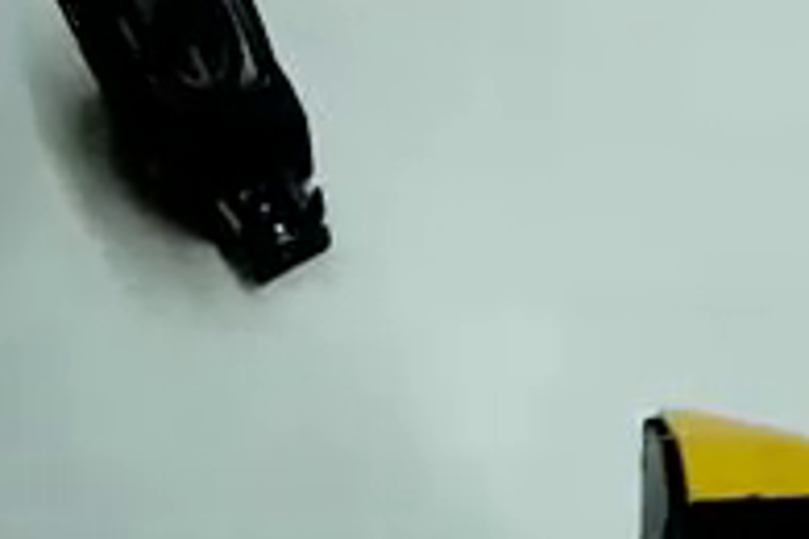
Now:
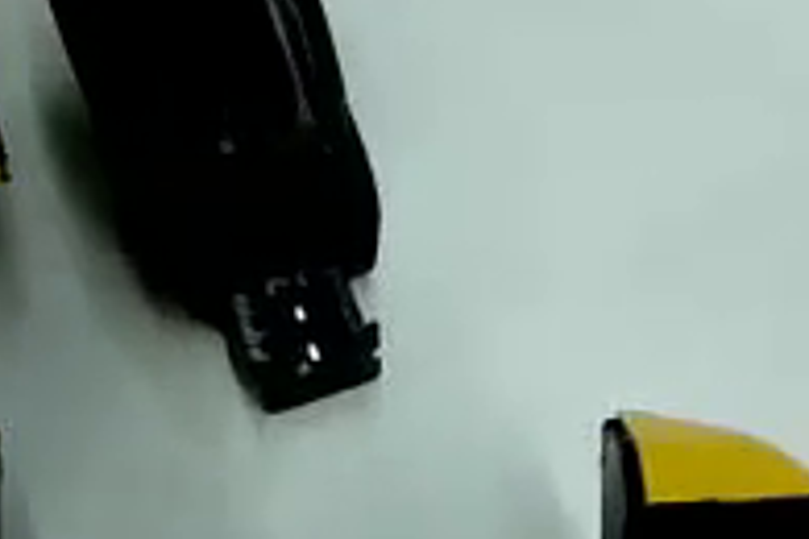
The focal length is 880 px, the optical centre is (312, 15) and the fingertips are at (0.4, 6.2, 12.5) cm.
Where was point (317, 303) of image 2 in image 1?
[276, 198]
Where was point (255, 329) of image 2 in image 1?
[235, 218]
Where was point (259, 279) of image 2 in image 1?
[232, 191]
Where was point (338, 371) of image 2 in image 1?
[301, 242]
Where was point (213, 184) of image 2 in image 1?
[191, 122]
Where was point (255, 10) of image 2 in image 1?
out of view
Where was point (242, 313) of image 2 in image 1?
[224, 210]
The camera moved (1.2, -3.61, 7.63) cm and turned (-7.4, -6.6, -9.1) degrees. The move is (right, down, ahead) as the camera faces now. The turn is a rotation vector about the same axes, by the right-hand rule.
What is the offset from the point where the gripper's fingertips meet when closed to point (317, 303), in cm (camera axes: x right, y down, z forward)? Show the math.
Match in image 1: (276, 198)
Lens distortion: small
Without the rotation = (276, 198) rotated by (7.4, 6.6, 9.1) degrees = (358, 82)
Disparity in y = 82 − 303 = -221 px
Pixels from centre = 82 − 15 = 67 px
Depth = (focal length × move down − pixels from centre × move ahead) ÷ disparity = (880 × (-3.61) − 67 × 7.63) ÷ (-221) = (-3176.8 − 511.21) ÷ (-221) = -3688.01 ÷ (-221) = 16.7 cm
Right of the camera ≈ 0.1 cm
Down from the camera ≈ 5.7 cm
Offset = (right, down, depth) − fingertips = (0.1, 5.7, 16.7) − (0.4, 6.2, 12.5) = (-0.3, -0.5, 4.2) cm
Between the fingers? no
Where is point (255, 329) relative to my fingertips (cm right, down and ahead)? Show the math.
Match in image 1: (235, 218)
Lens distortion: small
Without the rotation = (235, 218) rotated by (7.4, 6.6, 9.1) degrees = (315, 94)
Disparity in y = 94 − 329 = -235 px
Pixels from centre = 94 − 15 = 79 px
Depth = (focal length × move down − pixels from centre × move ahead) ÷ disparity = (880 × (-3.61) − 79 × 7.63) ÷ (-235) = (-3176.8 − 602.77) ÷ (-235) = -3779.57 ÷ (-235) = 16.1 cm
Right of the camera ≈ -1.1 cm
Down from the camera ≈ 6.0 cm
Offset = (right, down, depth) − fingertips = (-1.1, 6.0, 16.1) − (0.4, 6.2, 12.5) = (-1.5, -0.2, 3.6) cm
Between the fingers? no
